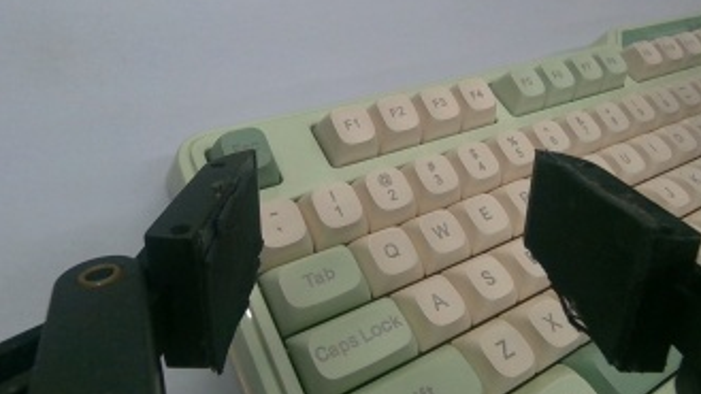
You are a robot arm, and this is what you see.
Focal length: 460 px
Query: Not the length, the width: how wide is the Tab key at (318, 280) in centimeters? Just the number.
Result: 1.6
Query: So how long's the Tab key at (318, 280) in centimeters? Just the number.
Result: 2.6
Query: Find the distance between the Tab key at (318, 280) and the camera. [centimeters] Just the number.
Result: 12.5
